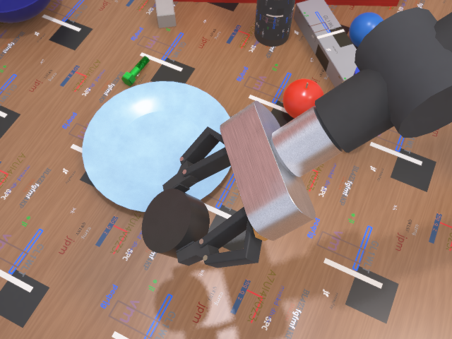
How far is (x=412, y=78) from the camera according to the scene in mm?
302

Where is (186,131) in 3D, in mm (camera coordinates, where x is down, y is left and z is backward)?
(-57, 58, -679)

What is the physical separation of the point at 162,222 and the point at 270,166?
0.393 ft

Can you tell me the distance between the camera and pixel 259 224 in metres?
0.346

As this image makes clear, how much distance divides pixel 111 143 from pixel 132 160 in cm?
4.2

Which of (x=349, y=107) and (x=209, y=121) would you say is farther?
(x=209, y=121)

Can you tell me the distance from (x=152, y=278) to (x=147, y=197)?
0.108m

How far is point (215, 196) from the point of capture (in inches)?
24.94

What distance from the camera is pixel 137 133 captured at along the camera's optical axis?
67.7cm

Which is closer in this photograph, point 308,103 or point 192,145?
point 192,145

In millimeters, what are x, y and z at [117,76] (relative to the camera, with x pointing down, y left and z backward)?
(-147, 172, -731)

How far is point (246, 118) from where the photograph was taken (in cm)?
38.5

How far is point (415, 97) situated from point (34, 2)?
0.641 meters

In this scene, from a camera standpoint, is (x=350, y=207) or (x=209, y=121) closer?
(x=350, y=207)

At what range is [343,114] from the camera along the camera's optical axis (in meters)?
0.331

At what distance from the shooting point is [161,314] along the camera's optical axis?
1.834 feet

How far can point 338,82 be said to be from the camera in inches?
27.76

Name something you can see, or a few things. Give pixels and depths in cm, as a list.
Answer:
- cylinder (174, 222): 40.5 cm
- block (165, 13): 75.7 cm
